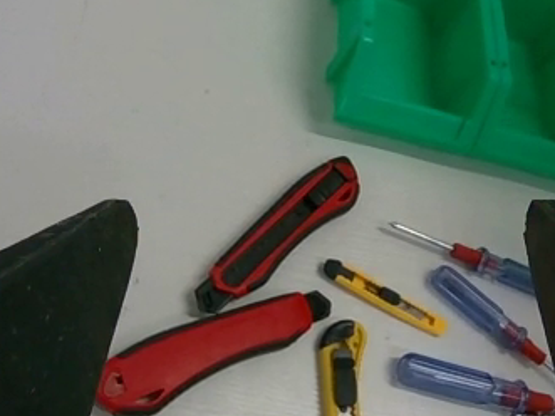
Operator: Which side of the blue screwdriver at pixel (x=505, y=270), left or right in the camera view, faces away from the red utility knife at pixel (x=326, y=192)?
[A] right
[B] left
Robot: A
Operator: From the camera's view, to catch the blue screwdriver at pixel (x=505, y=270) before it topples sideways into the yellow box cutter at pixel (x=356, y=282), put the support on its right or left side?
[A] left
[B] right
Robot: A
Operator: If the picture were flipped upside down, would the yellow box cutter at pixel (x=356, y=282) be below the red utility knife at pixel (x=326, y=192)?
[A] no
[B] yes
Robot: A
